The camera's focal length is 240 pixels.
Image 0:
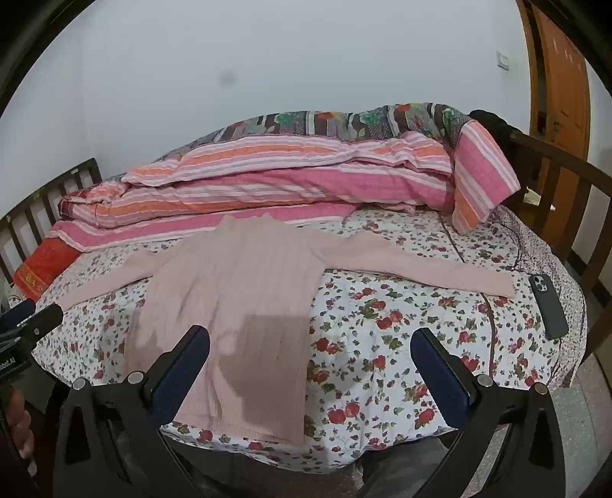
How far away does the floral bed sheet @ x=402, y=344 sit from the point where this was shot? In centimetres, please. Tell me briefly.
Around 29 centimetres.
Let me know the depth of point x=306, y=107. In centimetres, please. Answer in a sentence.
Its depth is about 69 centimetres.
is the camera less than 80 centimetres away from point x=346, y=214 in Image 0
Yes
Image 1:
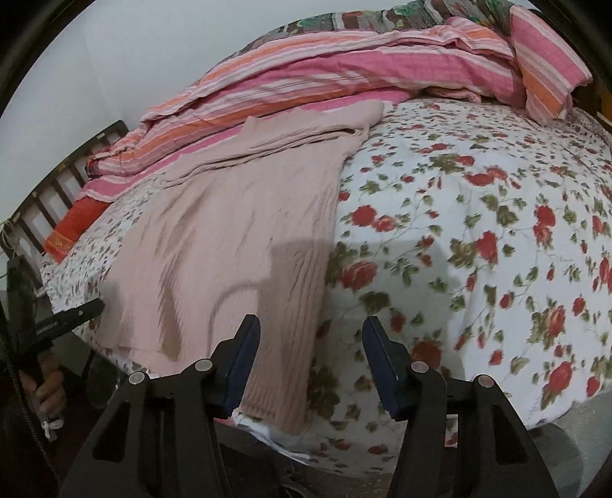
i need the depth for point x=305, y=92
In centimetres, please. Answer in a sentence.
Point x=305, y=92 sits about 43 centimetres away.
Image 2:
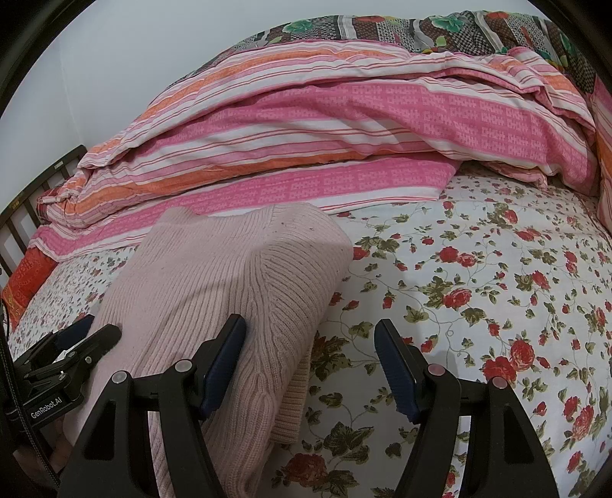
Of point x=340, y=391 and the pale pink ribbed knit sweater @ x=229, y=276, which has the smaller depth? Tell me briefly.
Point x=340, y=391.
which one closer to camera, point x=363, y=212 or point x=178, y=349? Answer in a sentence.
Point x=178, y=349 is closest.
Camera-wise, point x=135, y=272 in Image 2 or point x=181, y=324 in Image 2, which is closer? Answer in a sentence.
Point x=181, y=324 in Image 2 is the nearer one.
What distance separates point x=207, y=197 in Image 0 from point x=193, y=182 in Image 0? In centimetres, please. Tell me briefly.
Best guess: 7 centimetres.
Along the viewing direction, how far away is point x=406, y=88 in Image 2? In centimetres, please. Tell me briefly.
20 centimetres from the camera.
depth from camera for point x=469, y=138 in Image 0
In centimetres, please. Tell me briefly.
Approximately 45 centimetres.
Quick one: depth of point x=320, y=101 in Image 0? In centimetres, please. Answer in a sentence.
Its depth is about 67 centimetres.
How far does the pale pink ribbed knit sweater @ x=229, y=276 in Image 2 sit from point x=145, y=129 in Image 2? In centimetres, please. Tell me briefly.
Best guess: 34 centimetres.
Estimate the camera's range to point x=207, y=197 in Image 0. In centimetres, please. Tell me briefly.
Roughly 62 centimetres from the viewpoint.
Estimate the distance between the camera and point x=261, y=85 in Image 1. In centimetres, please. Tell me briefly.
About 43 centimetres from the camera.
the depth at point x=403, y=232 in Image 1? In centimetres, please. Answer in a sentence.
That's 14 centimetres.
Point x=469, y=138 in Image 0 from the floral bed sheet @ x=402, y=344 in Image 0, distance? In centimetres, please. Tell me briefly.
54 centimetres
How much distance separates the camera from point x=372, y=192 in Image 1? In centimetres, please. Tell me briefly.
Close to 16 centimetres.
